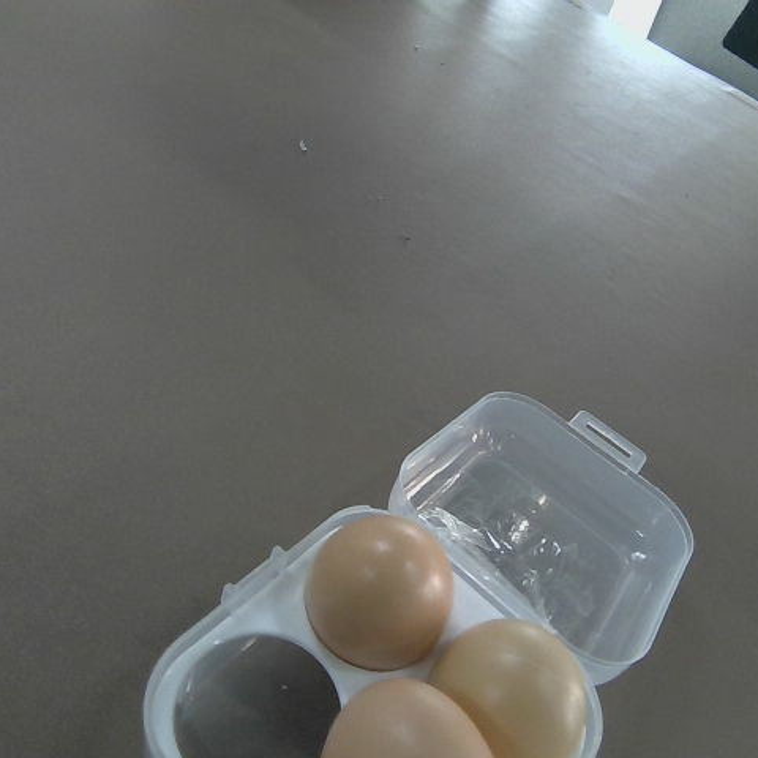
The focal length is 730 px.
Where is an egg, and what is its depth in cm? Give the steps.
Pixel: (381, 577)
Edge pixels: (349, 660), (410, 522)
Apparent size = √((410 - 349)² + (660 - 522)²) = 151 px
Real size ≈ 4.0 cm
Depth = focal length × real size / apparent size = 730 × 4.0 / 151 = 19.3 cm
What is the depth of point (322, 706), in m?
0.219
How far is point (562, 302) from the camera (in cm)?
44.2
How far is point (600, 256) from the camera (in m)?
0.503
